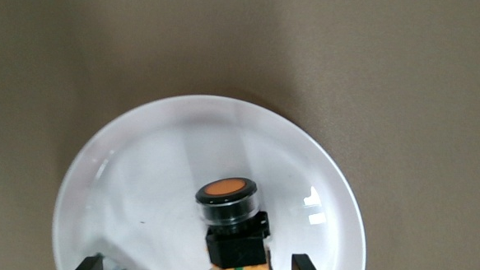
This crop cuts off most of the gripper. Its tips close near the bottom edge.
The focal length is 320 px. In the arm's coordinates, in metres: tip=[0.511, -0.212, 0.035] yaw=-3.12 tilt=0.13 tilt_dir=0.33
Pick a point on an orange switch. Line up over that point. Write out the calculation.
Orange switch: at (233, 238)
Spot straight below the gripper: (202, 247)
Offset right in the image ~ 0.018 m
Offset up in the image ~ 0.008 m
Image right, in the arm's axes = (cos(yaw), sin(yaw)) = (cos(-3.12), sin(-3.12)) = (-1.000, -0.022)
Image up, in the arm's axes = (-sin(yaw), cos(yaw)) = (0.022, -1.000)
Move = offset right * image right + offset up * image up = 0.018 * (-1.000, -0.022) + 0.008 * (0.022, -1.000) = (-0.018, -0.008) m
Target = tip + move = (0.511, -0.212) + (-0.018, -0.008) = (0.493, -0.220) m
Length of the move = sqrt((-0.018)**2 + (-0.008)**2) = 0.01970 m
Lined up before the move (within 0.02 m)? 0.01970 < 0.02, so yes
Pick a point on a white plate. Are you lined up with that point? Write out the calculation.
White plate: at (159, 160)
Spot straight below the gripper: (202, 247)
Offset right in the image ~ -0.029 m
Offset up in the image ~ 0.045 m
Image right, in the arm's axes = (cos(yaw), sin(yaw)) = (cos(-3.12), sin(-3.12)) = (-1.000, -0.022)
Image up, in the arm's axes = (-sin(yaw), cos(yaw)) = (0.022, -1.000)
Move = offset right * image right + offset up * image up = -0.029 * (-1.000, -0.022) + 0.045 * (0.022, -1.000) = (0.030, -0.044) m
Target = tip + move = (0.511, -0.212) + (0.030, -0.044) = (0.541, -0.256) m
Length of the move = sqrt(0.030**2 + (-0.044)**2) = 0.053 m
Lined up (within 0.02 m)? 0.053 >= 0.02, so no
